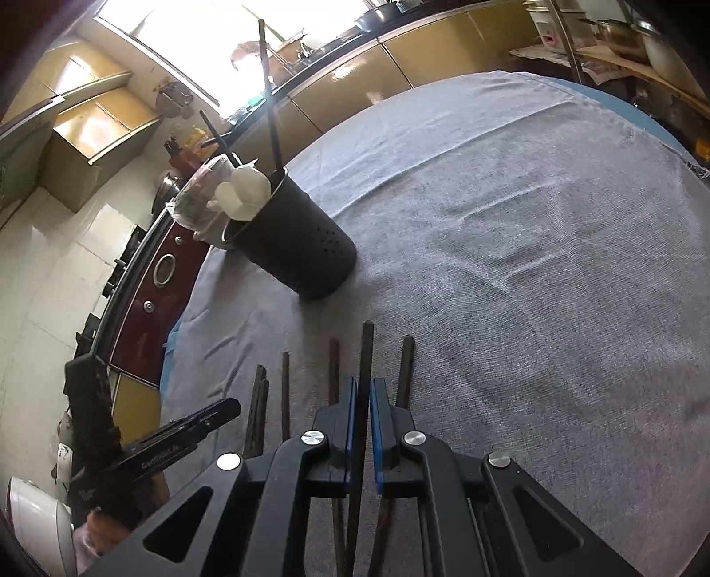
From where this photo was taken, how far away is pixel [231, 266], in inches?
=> around 17.6in
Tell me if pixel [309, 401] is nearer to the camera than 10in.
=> yep
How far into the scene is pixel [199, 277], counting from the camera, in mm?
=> around 551mm
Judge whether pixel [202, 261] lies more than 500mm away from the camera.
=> yep
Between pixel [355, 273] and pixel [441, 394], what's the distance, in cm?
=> around 13.3cm
